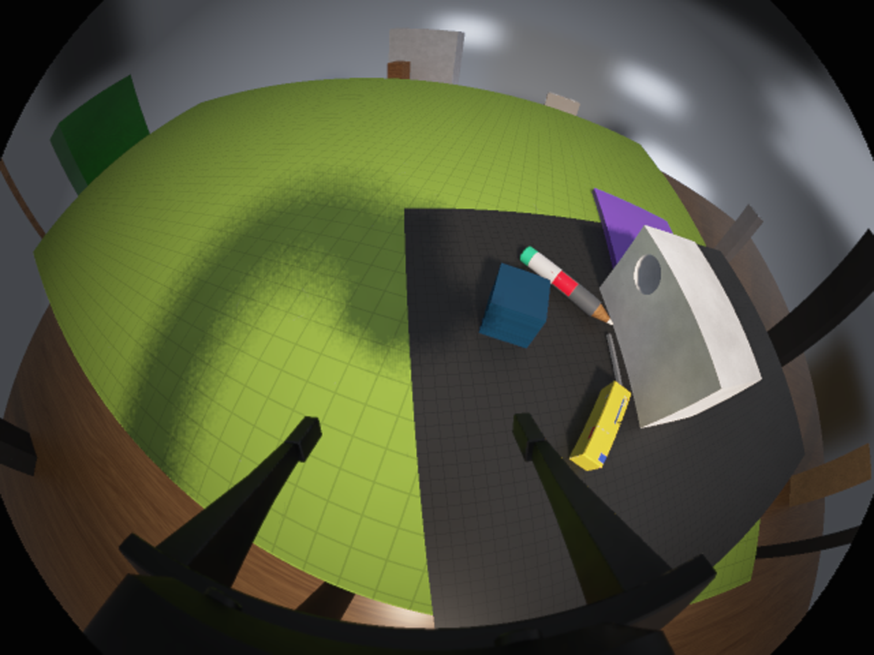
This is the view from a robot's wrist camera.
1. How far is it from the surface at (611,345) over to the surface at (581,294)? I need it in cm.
5.3
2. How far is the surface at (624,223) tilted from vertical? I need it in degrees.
90
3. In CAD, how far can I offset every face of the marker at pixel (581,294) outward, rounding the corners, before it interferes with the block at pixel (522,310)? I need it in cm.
3.4
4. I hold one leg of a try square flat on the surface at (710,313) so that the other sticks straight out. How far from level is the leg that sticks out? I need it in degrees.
90
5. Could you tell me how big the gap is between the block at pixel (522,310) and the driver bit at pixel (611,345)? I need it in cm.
7.3
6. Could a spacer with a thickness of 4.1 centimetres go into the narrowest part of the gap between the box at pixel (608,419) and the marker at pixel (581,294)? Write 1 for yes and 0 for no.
1
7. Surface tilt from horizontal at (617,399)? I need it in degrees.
1
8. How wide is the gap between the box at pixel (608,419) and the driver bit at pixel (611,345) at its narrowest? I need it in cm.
0.7
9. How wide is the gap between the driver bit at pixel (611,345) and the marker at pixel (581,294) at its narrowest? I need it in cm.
0.8
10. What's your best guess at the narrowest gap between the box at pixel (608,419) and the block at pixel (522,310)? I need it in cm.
7.1
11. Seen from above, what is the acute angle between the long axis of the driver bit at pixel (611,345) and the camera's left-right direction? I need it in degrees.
86
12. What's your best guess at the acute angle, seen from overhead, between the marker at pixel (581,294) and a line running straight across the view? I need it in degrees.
46
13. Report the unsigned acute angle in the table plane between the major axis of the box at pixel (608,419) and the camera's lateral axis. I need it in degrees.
52
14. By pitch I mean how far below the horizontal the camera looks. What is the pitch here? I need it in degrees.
58
